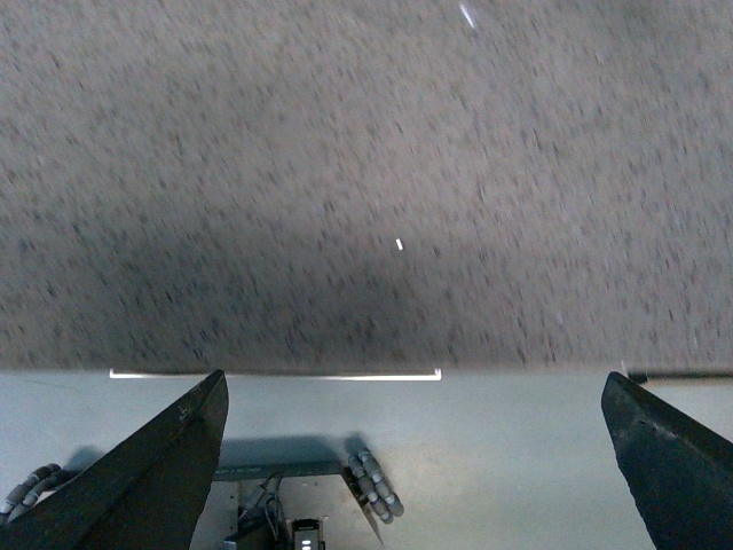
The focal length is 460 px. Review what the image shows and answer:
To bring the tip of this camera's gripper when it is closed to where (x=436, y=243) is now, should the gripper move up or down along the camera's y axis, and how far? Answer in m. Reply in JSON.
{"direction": "up", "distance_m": 0.038}

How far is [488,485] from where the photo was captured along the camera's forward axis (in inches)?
6.84

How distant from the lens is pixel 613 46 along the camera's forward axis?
0.697 feet

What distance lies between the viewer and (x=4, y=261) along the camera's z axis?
170mm

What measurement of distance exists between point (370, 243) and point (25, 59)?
0.16m

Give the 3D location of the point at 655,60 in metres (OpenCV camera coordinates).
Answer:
(0.136, -0.104, 0.214)

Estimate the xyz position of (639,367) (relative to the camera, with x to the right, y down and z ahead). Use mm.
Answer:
(113, 36, 187)

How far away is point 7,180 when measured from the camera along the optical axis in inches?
6.89

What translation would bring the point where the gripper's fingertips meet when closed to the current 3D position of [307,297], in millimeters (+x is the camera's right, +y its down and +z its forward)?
(-31, -16, 78)

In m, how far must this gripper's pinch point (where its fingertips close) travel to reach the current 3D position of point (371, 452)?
0.08

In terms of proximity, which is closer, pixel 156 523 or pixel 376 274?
pixel 156 523

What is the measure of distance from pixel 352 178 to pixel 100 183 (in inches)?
3.92

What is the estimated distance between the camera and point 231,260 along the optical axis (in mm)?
178

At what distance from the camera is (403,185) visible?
190 mm

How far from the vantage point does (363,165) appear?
190mm

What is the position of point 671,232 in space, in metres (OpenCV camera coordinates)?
(0.134, -0.021, 0.199)

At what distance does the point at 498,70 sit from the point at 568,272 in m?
0.10

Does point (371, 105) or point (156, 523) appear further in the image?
point (371, 105)

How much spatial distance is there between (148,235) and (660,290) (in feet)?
0.70

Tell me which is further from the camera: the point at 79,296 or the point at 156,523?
the point at 79,296

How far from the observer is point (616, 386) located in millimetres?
95

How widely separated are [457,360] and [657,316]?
90mm

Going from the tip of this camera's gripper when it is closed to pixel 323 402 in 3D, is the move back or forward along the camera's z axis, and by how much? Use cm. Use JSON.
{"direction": "forward", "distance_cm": 7.4}

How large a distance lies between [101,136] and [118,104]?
15mm

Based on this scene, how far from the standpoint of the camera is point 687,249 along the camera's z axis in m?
0.20

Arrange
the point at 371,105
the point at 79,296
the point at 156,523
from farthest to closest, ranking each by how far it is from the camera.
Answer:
the point at 371,105
the point at 79,296
the point at 156,523

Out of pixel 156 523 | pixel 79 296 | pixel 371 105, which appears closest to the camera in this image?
pixel 156 523
